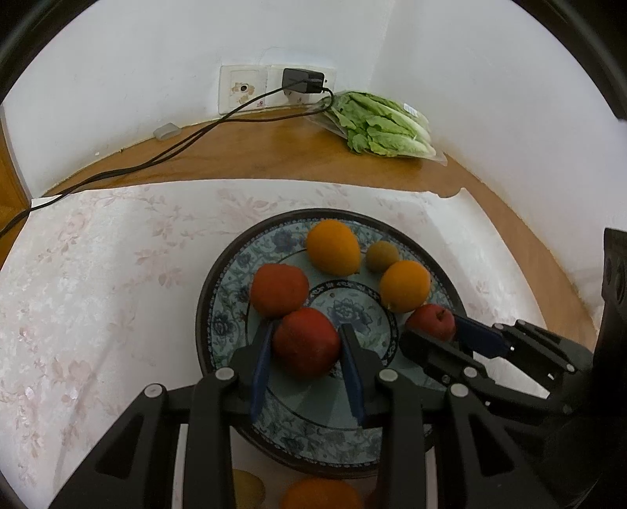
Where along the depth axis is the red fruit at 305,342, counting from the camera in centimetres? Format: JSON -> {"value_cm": 10.0}
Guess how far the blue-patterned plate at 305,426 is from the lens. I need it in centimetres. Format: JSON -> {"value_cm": 10.0}
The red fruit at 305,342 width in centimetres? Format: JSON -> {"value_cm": 2.9}
